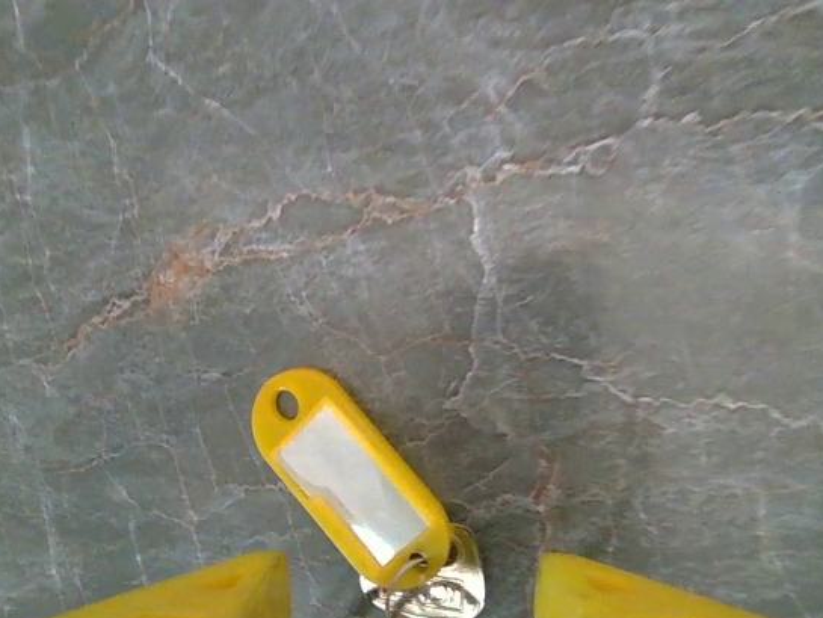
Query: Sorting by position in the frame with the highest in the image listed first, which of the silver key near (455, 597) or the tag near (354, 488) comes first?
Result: the tag
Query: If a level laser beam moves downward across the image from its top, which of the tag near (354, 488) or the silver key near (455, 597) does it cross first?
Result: the tag
